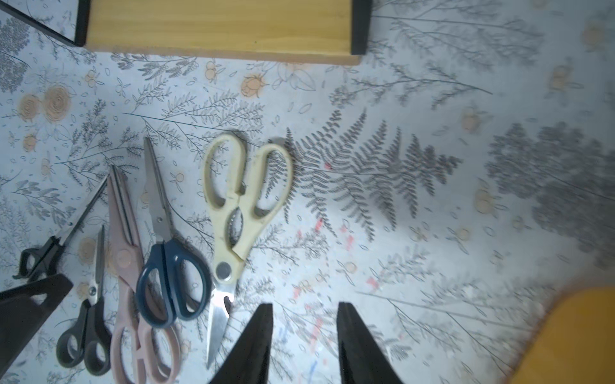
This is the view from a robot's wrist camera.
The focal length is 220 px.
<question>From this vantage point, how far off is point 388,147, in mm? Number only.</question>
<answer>174</answer>
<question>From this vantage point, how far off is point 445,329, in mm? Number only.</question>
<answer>162</answer>
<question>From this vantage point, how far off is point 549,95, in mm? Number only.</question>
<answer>154</answer>
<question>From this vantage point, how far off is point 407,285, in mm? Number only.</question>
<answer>168</answer>
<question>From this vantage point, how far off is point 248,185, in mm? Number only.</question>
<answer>184</answer>
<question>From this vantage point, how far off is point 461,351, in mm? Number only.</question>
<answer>160</answer>
